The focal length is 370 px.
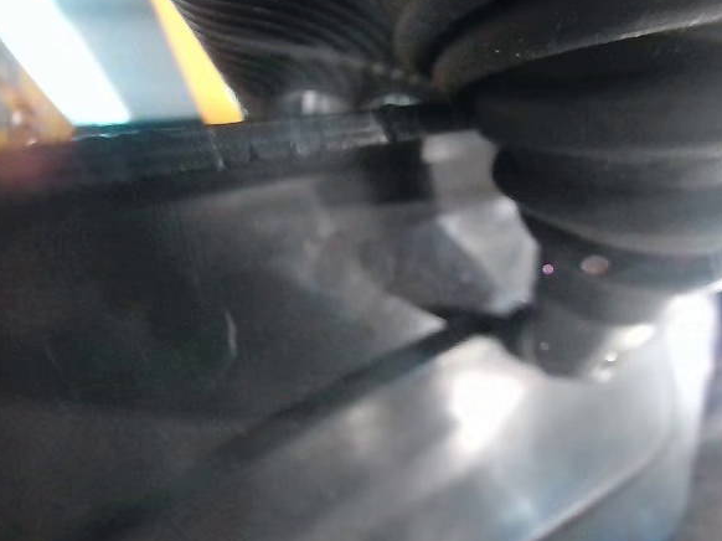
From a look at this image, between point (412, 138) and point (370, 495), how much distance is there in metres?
0.100

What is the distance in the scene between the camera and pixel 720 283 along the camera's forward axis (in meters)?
0.059

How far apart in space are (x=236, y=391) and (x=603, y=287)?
0.276ft

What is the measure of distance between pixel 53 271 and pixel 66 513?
49mm

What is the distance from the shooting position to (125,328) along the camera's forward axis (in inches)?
3.19

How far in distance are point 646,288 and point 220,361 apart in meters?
0.090

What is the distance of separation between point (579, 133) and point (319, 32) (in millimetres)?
54

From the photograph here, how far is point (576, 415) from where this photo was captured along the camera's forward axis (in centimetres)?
14.4

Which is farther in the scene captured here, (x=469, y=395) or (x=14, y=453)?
(x=469, y=395)

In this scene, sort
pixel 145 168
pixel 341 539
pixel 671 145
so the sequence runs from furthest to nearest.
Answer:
pixel 341 539, pixel 145 168, pixel 671 145

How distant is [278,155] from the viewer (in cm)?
8.4

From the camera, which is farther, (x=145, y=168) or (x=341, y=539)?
(x=341, y=539)

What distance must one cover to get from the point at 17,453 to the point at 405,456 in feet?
0.296

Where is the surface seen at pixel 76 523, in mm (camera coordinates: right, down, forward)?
(-59, 52, 78)

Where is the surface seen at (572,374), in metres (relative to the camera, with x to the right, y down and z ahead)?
(0.055, 0.027, 0.094)

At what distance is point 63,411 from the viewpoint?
0.254 feet

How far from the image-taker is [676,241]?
0.053 meters

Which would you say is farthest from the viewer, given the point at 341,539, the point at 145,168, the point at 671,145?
the point at 341,539

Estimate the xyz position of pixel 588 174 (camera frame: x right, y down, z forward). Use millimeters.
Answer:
(36, -15, 58)

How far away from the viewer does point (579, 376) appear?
0.094 m

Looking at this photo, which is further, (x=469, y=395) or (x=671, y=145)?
(x=469, y=395)

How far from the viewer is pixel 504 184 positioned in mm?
71

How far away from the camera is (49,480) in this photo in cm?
7.5
